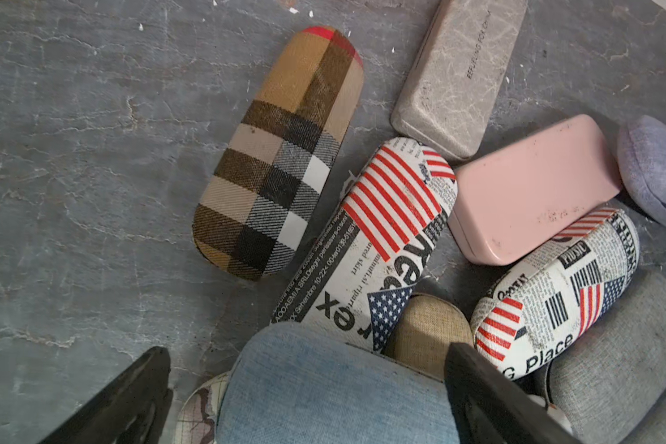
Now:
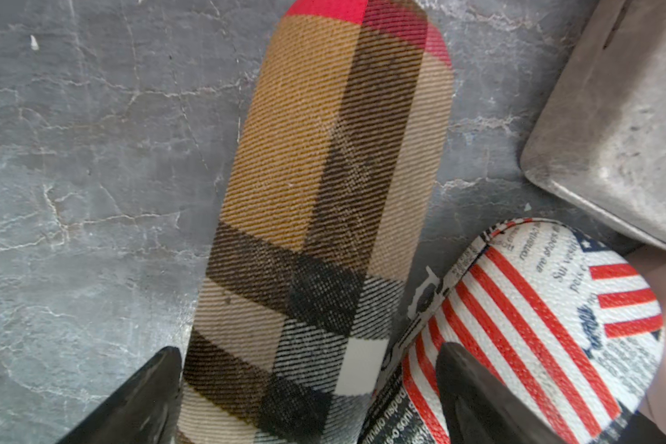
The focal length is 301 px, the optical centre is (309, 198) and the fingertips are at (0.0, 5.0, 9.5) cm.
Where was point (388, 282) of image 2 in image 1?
[332, 138]
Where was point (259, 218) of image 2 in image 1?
[276, 97]
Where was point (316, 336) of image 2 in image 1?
[297, 150]
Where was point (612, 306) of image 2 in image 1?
[432, 165]
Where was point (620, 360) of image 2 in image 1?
[438, 186]
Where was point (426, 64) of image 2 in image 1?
[353, 63]
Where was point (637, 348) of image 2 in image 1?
[444, 183]
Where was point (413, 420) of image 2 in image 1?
[347, 219]
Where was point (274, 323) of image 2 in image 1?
[277, 142]
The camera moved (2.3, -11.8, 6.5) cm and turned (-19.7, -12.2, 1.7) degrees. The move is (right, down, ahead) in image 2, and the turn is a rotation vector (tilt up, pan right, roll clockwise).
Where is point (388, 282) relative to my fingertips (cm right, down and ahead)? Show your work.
In image 1: (332, 138)
Lens distortion: small
Without the rotation = (332, 138) rotated by (19.7, 12.2, -1.7) degrees = (404, 9)
Parallax in y = 9 - 282 = -273 px
Pixels from centre = 9 - 198 = -189 px
Depth = (focal length * move down - pixels from centre * move ahead) / parallax = (301 * (-11.8) - (-189) * 6.5) / (-273) = (-3551.8 - (-1228.5)) / (-273) = -2323.3 / (-273) = 8.5 cm
Right of the camera ~ 2.2 cm
Down from the camera ~ 2.2 cm
Offset = (right, down, depth) - fingertips = (2.2, 2.2, 8.5) - (0.0, 5.0, 9.5) = (2.2, -2.8, -1.0) cm
If I closed now, would that point be between the fingertips? no
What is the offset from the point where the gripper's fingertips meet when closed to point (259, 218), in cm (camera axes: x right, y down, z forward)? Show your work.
In image 1: (276, 97)
Lens distortion: small
Without the rotation = (276, 97) rotated by (19.7, 12.2, -1.7) degrees = (335, -39)
Parallax in y = -39 - 218 = -257 px
Pixels from centre = -39 - 198 = -237 px
Depth = (focal length * move down - pixels from centre * move ahead) / parallax = (301 * (-11.8) - (-237) * 6.5) / (-257) = (-3551.8 - (-1540.5)) / (-257) = -2011.3 / (-257) = 7.8 cm
Right of the camera = (x - centre x) * depth / focal length = (259 - 309) * 7.8 / 301 = -1.3 cm
Down from the camera = (y - centre y) * depth / focal length = (218 - 198) * 7.8 / 301 = 0.5 cm
Offset = (right, down, depth) - fingertips = (-1.3, 0.5, 7.8) - (0.0, 5.0, 9.5) = (-1.3, -4.5, -1.7) cm
If I closed now, would that point be between the fingertips? no
